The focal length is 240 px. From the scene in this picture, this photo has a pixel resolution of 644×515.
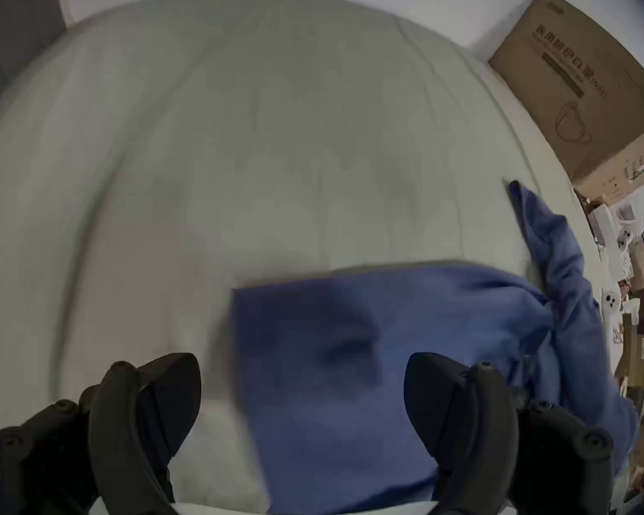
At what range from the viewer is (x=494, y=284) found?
0.135 metres

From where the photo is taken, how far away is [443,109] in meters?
0.191

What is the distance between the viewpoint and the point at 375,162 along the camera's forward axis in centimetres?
13.5

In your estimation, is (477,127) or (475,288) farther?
(477,127)

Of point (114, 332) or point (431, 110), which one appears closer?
point (114, 332)

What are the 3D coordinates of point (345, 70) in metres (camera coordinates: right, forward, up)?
(0.023, 0.168, 0.162)

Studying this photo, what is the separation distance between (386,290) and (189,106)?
158mm

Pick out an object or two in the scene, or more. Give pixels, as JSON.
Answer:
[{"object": "crumpled blue short-sleeved cotton shirt", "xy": [378, 369]}]

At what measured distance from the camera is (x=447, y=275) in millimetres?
123

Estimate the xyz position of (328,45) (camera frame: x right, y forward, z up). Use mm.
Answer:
(12, 182, 214)

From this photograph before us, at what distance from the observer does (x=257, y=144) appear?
11.8 centimetres

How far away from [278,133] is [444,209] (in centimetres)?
11.1

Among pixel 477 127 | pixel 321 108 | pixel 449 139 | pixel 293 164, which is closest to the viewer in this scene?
pixel 293 164

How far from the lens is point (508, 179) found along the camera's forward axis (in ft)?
0.610

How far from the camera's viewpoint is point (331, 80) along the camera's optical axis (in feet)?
0.515

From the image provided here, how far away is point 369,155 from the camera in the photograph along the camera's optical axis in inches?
5.36

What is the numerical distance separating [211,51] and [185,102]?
81mm

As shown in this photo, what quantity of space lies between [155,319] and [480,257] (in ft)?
0.599
